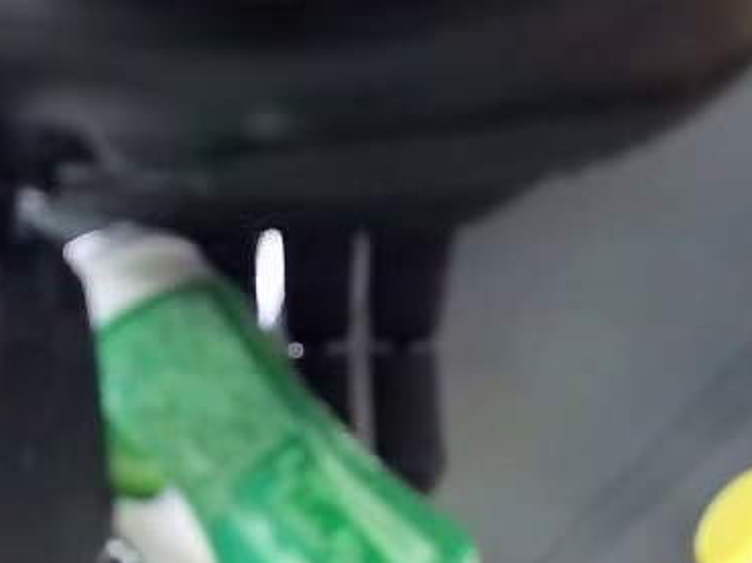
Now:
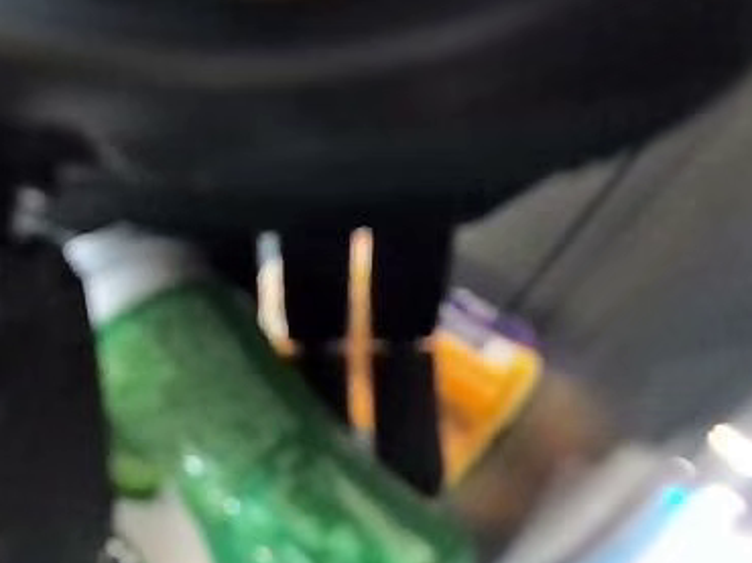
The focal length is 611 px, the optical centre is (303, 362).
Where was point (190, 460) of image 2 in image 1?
moved
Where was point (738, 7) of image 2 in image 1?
on the gripper
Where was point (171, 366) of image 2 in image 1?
moved
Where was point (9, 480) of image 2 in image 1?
on the gripper
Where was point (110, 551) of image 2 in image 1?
on the gripper
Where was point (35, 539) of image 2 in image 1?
on the gripper
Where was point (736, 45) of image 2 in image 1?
on the gripper
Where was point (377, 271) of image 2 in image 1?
on the gripper
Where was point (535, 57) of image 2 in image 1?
on the gripper
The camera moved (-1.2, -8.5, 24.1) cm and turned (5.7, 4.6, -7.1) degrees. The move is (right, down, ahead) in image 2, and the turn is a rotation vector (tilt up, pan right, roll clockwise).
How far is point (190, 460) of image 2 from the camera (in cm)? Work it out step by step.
Same point in image 1: it moved, so can't triangulate
Depth ≈ 9.1 cm
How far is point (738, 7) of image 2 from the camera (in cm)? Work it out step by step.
Same point in image 1: it moves with the camera, so can't triangulate
Depth ≈ 4.6 cm
